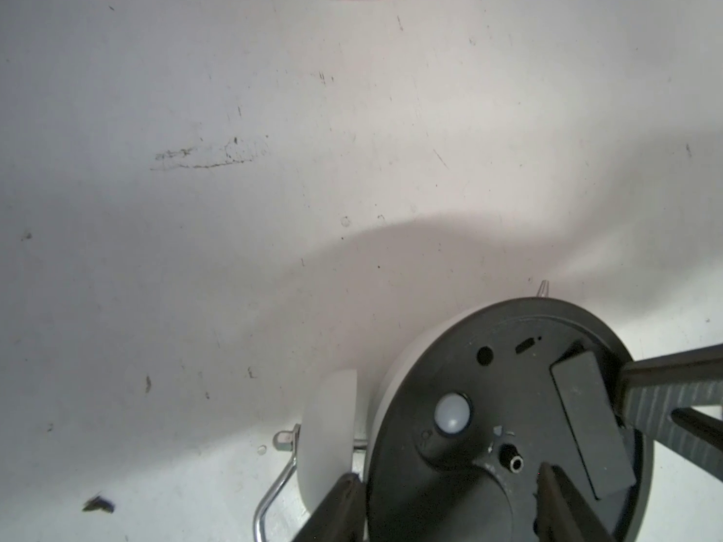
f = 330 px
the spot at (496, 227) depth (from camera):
16.3 centimeters.
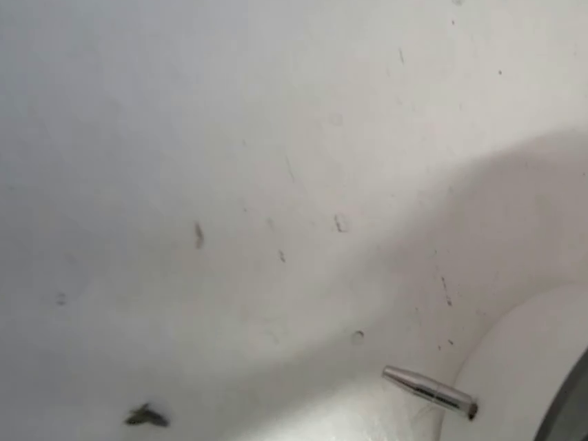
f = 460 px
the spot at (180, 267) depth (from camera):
12.2 centimeters.
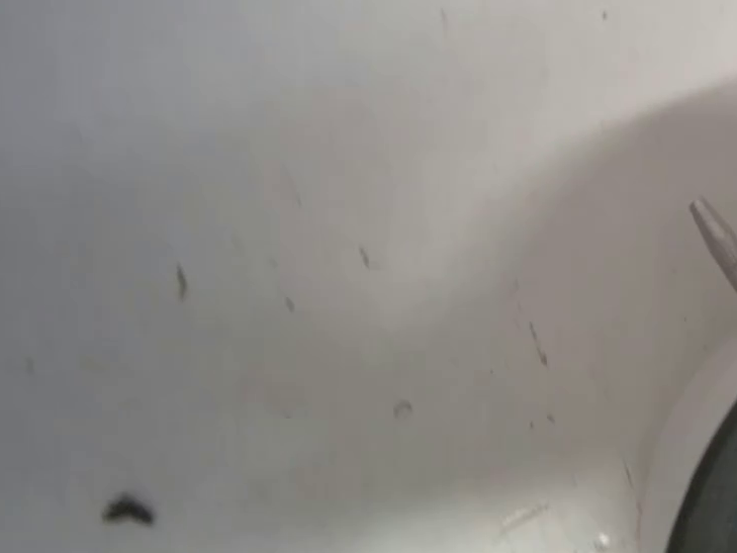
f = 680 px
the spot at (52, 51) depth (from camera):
15.2 centimeters.
